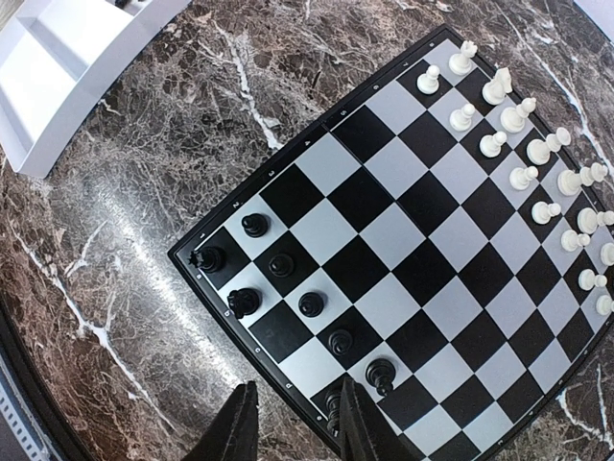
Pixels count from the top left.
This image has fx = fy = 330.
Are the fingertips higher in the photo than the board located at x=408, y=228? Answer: no
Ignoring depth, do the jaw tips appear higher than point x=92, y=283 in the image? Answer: no
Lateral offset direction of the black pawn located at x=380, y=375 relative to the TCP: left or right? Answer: right
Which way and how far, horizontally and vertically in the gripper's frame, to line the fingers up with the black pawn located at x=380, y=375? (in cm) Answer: right 4.9cm, down 7.0cm
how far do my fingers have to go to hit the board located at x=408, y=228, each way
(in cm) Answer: right 6.9cm, up 0.2cm, forward 12.2cm
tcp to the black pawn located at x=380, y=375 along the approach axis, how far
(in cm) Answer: 6.5cm
